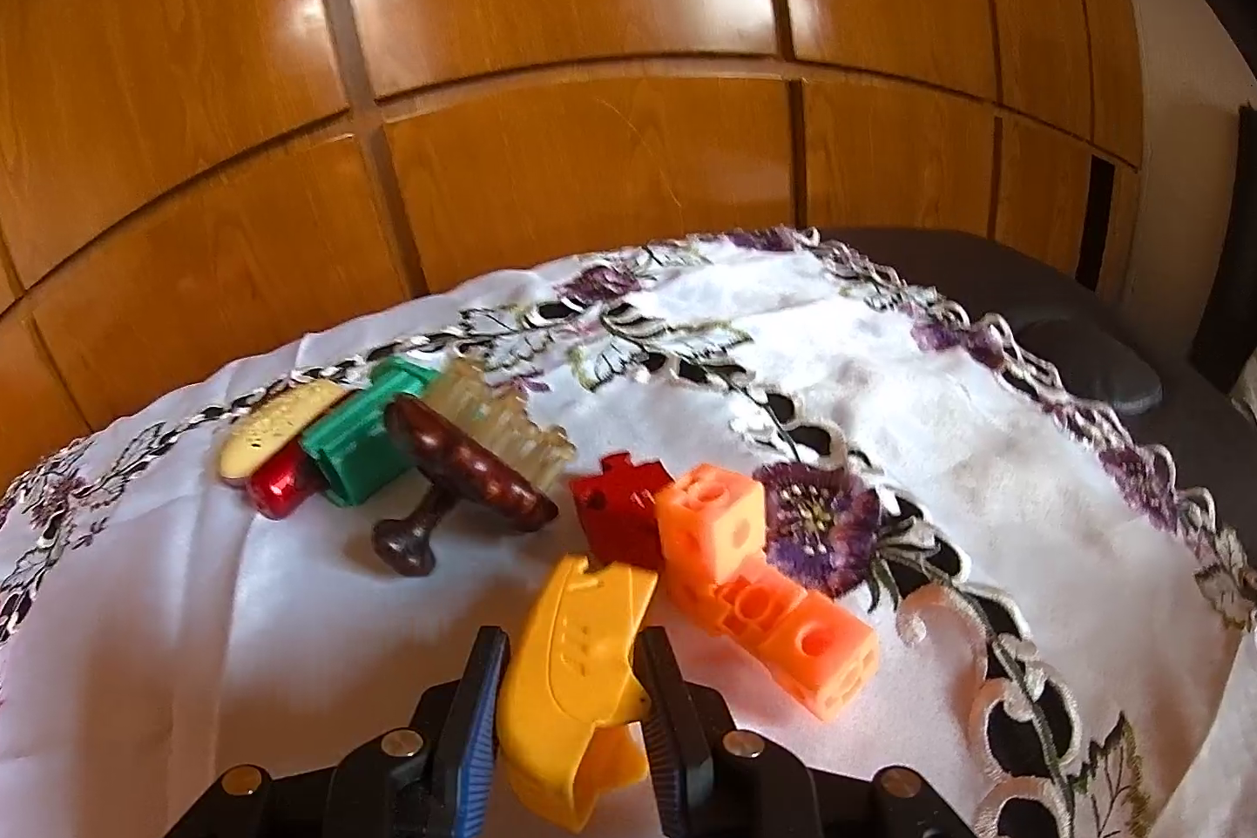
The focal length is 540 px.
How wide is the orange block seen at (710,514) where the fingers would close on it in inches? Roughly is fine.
1
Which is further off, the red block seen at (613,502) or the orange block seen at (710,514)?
red block
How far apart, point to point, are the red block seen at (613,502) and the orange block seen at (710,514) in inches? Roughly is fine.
2
